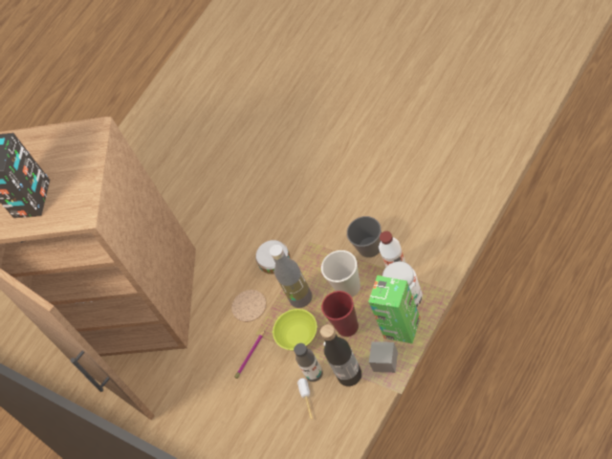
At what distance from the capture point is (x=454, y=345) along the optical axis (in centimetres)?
359.4

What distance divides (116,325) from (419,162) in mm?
876

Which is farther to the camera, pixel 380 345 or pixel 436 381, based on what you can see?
pixel 436 381

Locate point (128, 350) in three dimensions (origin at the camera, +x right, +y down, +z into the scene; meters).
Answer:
(-0.442, 0.302, 2.811)

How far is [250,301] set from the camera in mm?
2812

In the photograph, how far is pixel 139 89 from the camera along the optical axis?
14.849 ft

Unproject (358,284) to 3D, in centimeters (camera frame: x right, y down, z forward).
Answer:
(12.6, 13.3, 272.7)

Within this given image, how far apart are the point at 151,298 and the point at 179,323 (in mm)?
185

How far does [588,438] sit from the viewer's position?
3330mm

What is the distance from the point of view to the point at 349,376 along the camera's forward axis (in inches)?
101.68

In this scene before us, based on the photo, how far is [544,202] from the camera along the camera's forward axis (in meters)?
3.789

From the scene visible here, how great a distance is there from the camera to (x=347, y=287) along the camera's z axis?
2.695 metres

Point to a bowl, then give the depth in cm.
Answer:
(295, 328), 274.0 cm

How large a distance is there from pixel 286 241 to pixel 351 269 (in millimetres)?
222

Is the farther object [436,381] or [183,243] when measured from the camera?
[436,381]

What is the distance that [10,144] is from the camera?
7.434 feet

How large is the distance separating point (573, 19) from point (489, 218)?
0.655 m

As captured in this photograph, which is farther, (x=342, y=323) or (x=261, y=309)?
(x=261, y=309)
